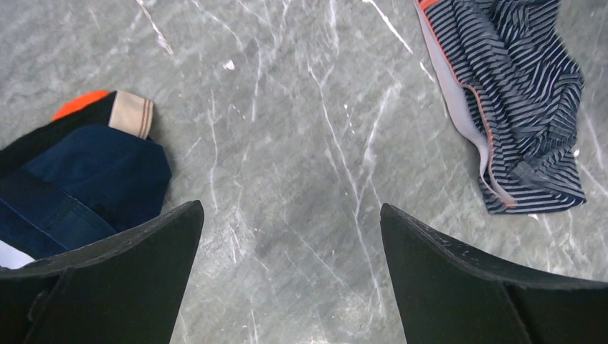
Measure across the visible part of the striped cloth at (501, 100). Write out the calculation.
True size ≈ 15.2 cm
Opposite edges: (451, 117), (582, 75)
Size in pixels = √((582 − 451)² + (117 − 75)²) = 138 px
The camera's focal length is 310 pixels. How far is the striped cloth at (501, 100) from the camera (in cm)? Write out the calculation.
Depth = focal length × true size / size in pixels = 310 × 15.2 / 138 = 34.1 cm
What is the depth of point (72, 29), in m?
0.342
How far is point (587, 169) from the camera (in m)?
0.340
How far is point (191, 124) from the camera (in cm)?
33.3
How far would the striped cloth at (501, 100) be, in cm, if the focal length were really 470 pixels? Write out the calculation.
Depth = focal length × true size / size in pixels = 470 × 15.2 / 138 = 51.8 cm
